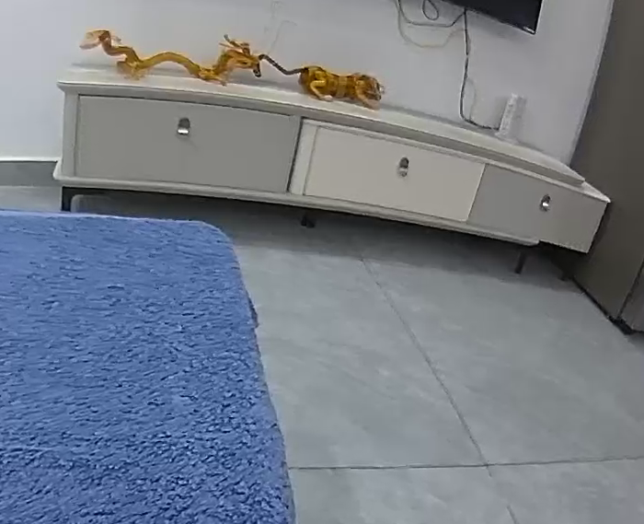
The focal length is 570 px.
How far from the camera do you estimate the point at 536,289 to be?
187.8 centimetres

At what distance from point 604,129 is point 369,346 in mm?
1412

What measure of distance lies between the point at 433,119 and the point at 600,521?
1.31 m

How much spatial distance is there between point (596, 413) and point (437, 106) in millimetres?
1101

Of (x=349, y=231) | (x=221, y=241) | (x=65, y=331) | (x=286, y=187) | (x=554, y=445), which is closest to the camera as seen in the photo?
(x=65, y=331)

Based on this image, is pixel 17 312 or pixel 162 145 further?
pixel 162 145

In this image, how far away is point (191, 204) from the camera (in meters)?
1.69

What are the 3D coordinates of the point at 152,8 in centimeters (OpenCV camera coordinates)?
(-44.5, -76.8, 151.2)

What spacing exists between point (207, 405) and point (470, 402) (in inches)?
39.15

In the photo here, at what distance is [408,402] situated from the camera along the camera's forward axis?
1.11m

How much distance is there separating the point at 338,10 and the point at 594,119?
1067mm

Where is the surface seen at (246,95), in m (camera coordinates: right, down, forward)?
(-0.181, -0.446, 1.459)

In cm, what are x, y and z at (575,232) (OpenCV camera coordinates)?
(92.1, -14.6, 191.5)

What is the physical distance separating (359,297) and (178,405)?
46.48 inches

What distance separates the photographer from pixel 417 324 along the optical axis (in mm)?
1406

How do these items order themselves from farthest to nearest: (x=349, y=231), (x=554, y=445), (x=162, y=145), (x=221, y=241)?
1. (x=349, y=231)
2. (x=162, y=145)
3. (x=554, y=445)
4. (x=221, y=241)

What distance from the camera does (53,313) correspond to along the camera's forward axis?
321mm

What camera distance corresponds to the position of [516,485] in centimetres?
97.7

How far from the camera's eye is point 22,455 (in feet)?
0.71

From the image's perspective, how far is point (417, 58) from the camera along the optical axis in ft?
5.90

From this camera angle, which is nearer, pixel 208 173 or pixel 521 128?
pixel 208 173

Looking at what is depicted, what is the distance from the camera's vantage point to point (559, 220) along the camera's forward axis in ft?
6.15

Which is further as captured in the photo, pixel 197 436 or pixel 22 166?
pixel 22 166
